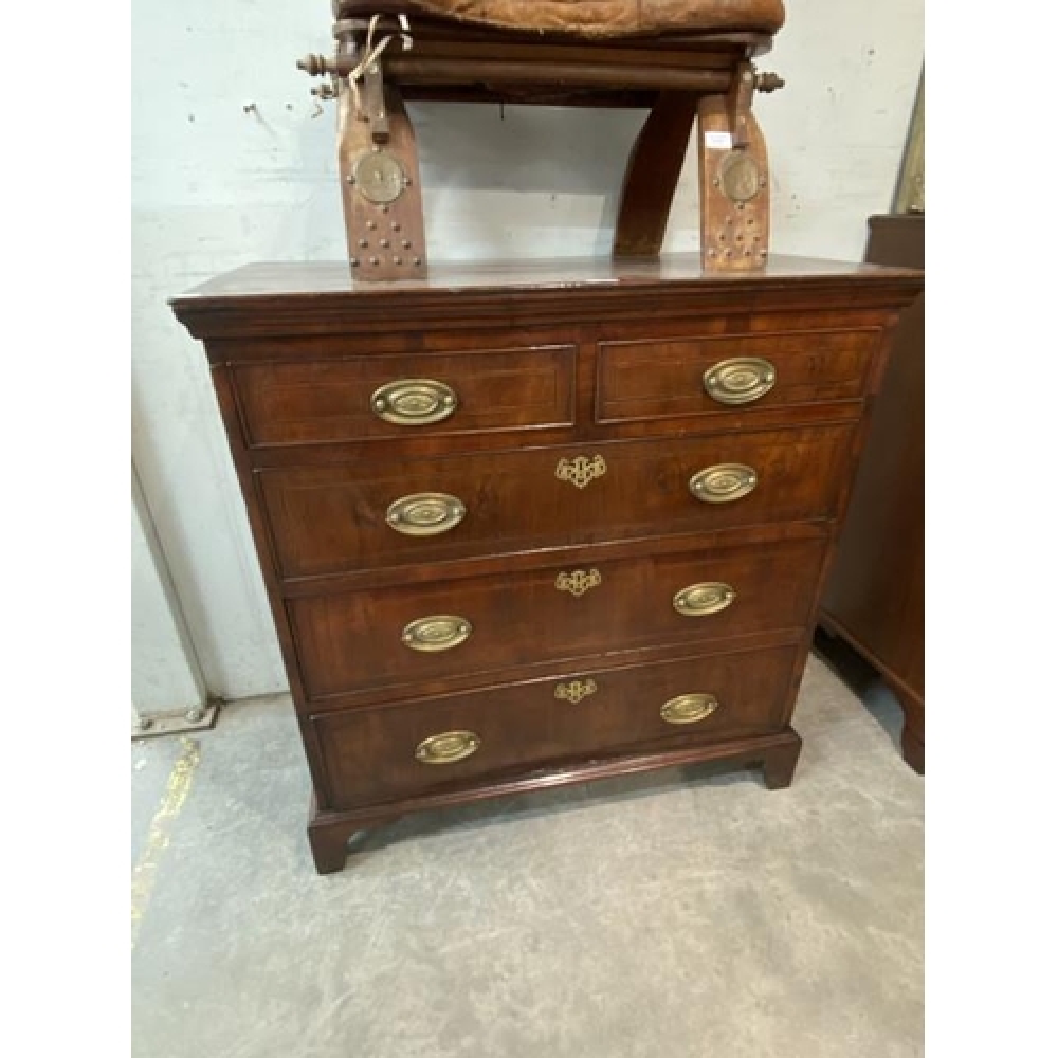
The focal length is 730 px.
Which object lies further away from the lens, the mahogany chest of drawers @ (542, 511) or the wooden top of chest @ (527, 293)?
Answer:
the mahogany chest of drawers
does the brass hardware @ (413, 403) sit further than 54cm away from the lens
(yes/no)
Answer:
yes
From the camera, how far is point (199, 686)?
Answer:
150.3cm
